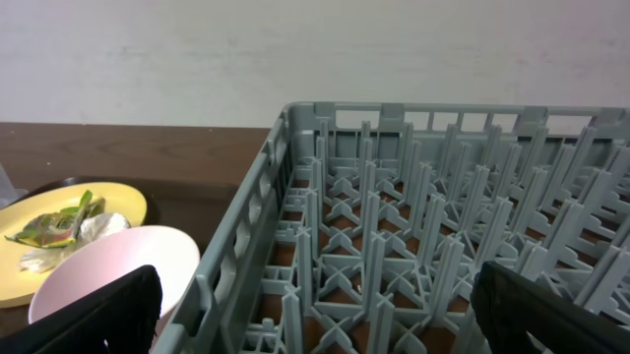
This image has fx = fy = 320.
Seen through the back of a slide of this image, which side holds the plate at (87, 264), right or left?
Right

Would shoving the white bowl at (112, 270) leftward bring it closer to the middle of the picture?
No

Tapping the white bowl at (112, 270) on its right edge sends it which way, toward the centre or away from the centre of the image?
Away from the centre

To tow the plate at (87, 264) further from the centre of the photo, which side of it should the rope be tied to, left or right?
Left

